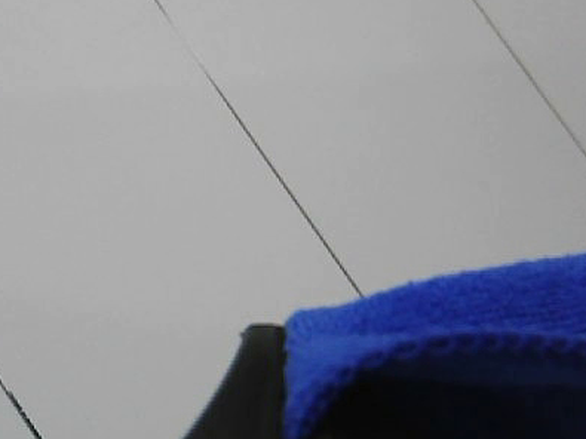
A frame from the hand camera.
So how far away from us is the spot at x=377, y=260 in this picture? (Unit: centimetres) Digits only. 90.4
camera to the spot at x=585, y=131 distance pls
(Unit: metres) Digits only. 1.019
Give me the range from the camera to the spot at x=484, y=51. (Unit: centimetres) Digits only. 100.3
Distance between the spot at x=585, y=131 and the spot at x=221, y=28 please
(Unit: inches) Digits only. 20.5
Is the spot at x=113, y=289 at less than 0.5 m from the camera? Nope
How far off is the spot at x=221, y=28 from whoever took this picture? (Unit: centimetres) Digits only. 89.8
